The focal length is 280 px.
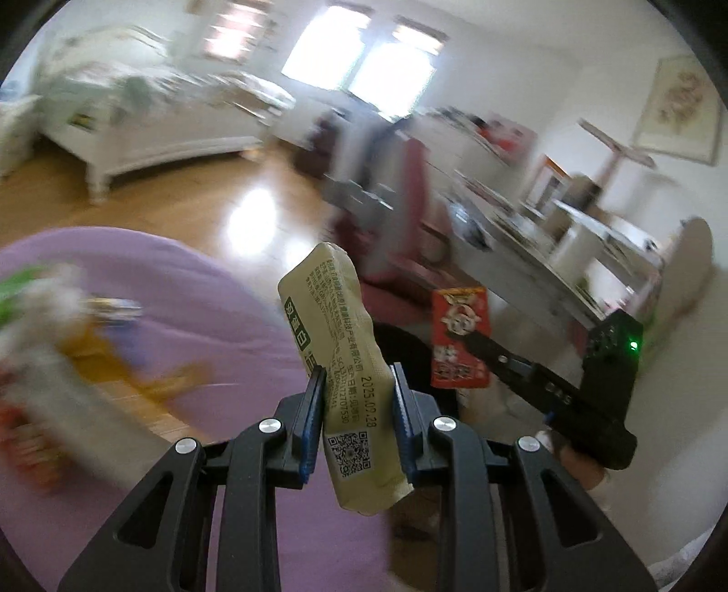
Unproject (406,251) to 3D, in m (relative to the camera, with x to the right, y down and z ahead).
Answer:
(0.111, -0.122, 0.618)

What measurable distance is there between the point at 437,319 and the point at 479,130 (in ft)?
8.974

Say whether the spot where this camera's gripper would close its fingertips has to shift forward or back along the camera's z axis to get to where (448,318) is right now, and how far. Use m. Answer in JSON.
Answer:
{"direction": "forward", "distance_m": 0.052}

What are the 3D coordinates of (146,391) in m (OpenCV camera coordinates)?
(-0.165, 0.067, 0.166)

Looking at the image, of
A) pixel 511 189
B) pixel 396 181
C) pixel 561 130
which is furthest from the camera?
pixel 511 189

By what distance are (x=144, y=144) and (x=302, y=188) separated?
1.494 metres

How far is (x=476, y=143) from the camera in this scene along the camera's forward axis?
1.901 meters

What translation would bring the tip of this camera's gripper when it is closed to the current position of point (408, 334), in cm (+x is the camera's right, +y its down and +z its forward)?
(10.5, 2.6, 44.3)

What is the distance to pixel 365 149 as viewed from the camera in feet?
2.363

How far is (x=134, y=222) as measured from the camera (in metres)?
1.044

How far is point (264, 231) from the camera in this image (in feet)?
5.131

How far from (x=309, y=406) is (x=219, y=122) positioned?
90.97 inches

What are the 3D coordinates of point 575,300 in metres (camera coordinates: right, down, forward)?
(0.397, -0.008, 0.400)

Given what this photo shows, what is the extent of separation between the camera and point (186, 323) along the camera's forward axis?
0.228 meters

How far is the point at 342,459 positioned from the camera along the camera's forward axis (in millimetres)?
96

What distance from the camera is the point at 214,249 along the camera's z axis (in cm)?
122.7

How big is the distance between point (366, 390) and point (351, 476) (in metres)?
0.037

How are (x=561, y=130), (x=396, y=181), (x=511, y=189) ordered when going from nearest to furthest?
(x=396, y=181) < (x=561, y=130) < (x=511, y=189)

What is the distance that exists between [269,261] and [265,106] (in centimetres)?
173.3

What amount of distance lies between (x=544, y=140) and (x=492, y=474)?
290.4cm

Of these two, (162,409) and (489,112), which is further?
(489,112)

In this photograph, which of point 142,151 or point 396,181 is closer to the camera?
point 396,181

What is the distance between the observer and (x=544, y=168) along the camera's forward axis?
1.054 meters

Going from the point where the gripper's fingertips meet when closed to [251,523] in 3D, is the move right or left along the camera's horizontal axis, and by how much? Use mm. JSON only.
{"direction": "left", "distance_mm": 22}

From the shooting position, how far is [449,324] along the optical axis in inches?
7.16

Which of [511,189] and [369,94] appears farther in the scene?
[369,94]

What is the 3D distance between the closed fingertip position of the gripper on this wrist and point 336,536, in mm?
135
